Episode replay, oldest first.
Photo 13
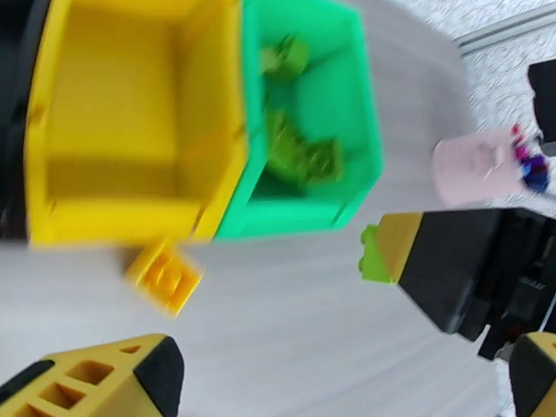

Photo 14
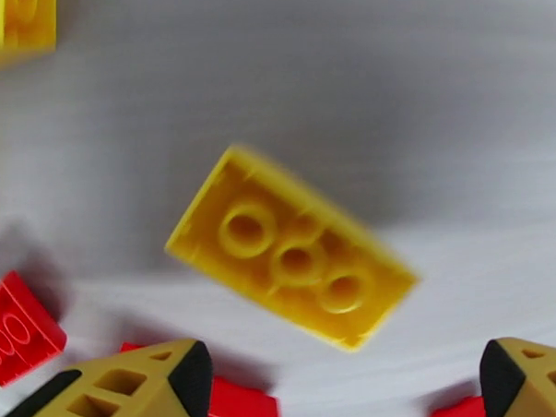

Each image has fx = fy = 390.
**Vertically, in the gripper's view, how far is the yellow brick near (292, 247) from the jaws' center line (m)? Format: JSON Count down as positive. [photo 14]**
{"down_m": -0.027}

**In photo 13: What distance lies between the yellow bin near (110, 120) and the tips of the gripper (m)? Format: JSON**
{"answer_m": 0.218}

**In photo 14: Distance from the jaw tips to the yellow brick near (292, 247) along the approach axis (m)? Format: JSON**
{"answer_m": 0.019}

